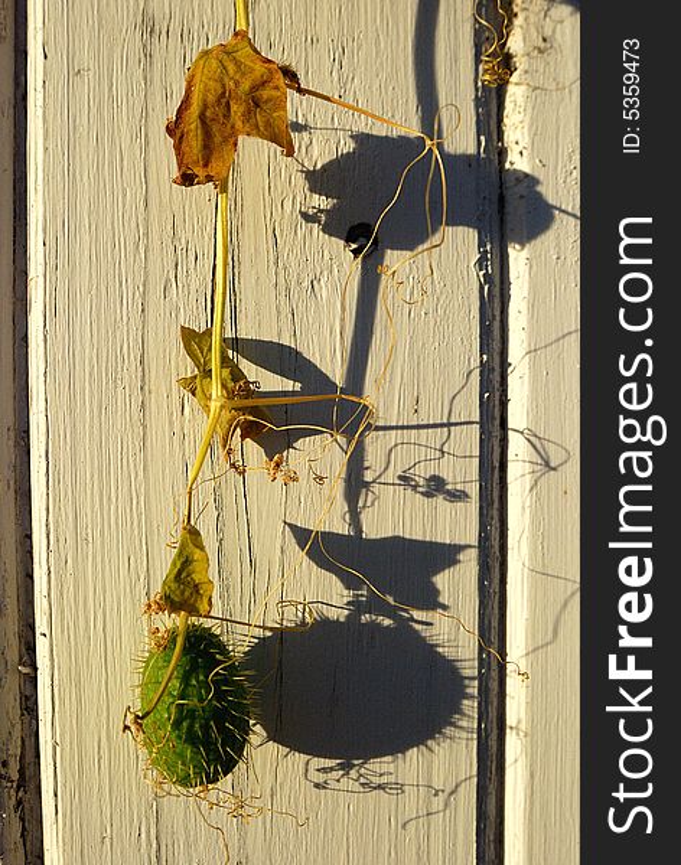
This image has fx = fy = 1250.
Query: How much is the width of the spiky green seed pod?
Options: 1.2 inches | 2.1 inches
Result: 1.2 inches
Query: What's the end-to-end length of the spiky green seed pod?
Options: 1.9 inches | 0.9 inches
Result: 1.9 inches
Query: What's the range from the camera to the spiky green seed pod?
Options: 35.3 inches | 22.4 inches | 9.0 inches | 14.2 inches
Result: 14.2 inches
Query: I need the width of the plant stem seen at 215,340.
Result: 0.1 inches
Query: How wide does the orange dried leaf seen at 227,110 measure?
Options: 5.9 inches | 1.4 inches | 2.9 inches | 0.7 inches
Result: 1.4 inches
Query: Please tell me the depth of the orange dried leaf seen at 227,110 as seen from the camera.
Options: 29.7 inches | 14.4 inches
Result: 14.4 inches
